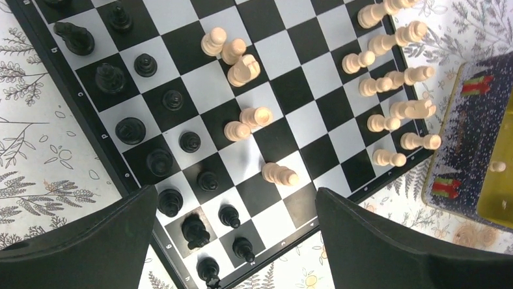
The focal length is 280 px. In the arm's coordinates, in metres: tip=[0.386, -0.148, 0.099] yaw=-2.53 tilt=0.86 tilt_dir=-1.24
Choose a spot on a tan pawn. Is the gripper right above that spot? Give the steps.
Tan pawn: at (256, 117)
Going straight down, the gripper lands at: (212, 177)
Gap right in the image ~ 0.027 m
Gap up in the image ~ 0.043 m
Image right, in the arm's axes = (cos(yaw), sin(yaw)) = (cos(-2.53), sin(-2.53)) = (-0.819, -0.574)
Image up, in the arm's axes = (-sin(yaw), cos(yaw)) = (0.574, -0.819)
Move = gap right * image right + gap up * image up = 0.027 * (-0.819, -0.574) + 0.043 * (0.574, -0.819) = (0.003, -0.051) m
New position = tip + move = (0.386, -0.148) + (0.003, -0.051) = (0.389, -0.199) m
Distance to move = sqrt(0.003**2 + (-0.051)**2) = 0.051 m
Lined up (within 0.02 m)? 0.051 >= 0.02, so no
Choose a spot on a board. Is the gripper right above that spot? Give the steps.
Board: at (300, 32)
Going straight down, the gripper lands at: (212, 177)
Gap right in the image ~ 0.076 m
Gap up in the image ~ 0.117 m
Image right, in the arm's axes = (cos(yaw), sin(yaw)) = (cos(-2.53), sin(-2.53)) = (-0.819, -0.574)
Image up, in the arm's axes = (-sin(yaw), cos(yaw)) = (0.574, -0.819)
Move = gap right * image right + gap up * image up = 0.076 * (-0.819, -0.574) + 0.117 * (0.574, -0.819) = (0.005, -0.139) m
New position = tip + move = (0.386, -0.148) + (0.005, -0.139) = (0.391, -0.287) m
Distance to move = sqrt(0.005**2 + (-0.139)**2) = 0.139 m
Lined up (within 0.02 m)? 0.139 >= 0.02, so no
